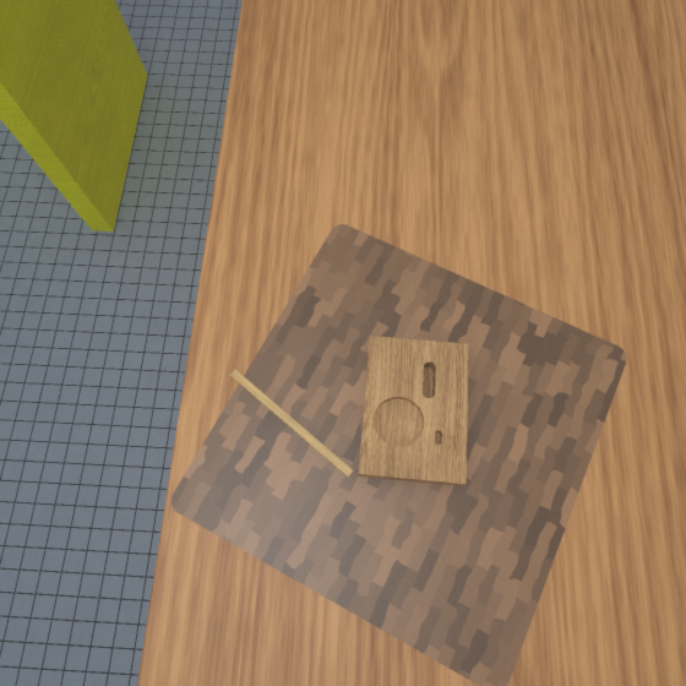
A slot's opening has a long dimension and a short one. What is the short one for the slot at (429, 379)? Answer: About 14 millimeters.
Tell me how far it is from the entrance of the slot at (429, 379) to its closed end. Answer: About 20 millimeters.
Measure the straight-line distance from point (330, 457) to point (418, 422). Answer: About 104 millimeters.
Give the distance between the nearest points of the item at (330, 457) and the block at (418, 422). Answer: About 6 millimeters.
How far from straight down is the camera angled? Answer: About 20°.
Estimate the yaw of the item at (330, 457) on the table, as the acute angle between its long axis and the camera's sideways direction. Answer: About 40°.
